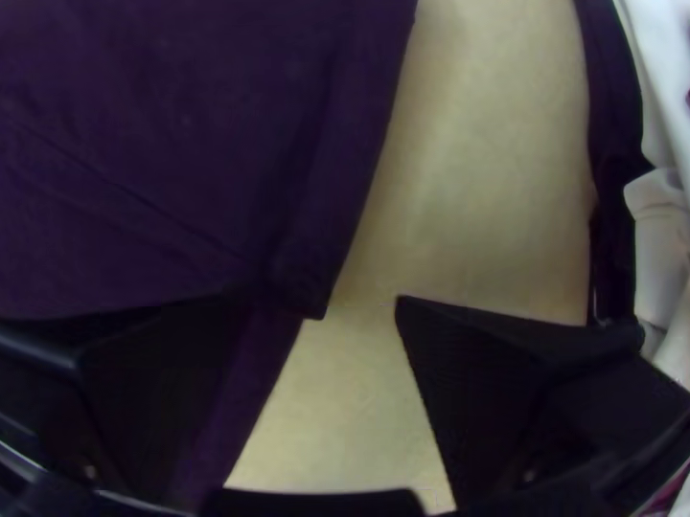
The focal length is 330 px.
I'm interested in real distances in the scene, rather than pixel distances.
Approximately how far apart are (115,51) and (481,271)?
20.8cm

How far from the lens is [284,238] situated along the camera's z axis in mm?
133

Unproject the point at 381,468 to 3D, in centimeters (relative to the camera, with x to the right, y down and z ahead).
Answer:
(2.3, 12.0, 15.9)

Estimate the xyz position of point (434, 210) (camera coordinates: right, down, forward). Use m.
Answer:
(0.038, -0.020, 0.135)

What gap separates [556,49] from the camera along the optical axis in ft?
0.406

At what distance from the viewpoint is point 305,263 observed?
13.4cm

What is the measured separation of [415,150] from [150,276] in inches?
5.24

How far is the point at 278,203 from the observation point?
13.1 centimetres

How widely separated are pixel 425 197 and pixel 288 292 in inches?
2.73

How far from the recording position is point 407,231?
0.445 ft

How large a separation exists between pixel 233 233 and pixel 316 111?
0.062 m

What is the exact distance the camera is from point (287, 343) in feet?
0.463

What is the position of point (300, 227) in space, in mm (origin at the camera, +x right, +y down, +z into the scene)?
(-18, -12, 132)

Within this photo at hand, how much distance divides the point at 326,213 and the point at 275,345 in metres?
0.062

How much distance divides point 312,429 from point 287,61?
17.4 cm

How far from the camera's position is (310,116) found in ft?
0.410

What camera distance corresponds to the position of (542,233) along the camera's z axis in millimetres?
140

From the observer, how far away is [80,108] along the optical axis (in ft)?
0.379
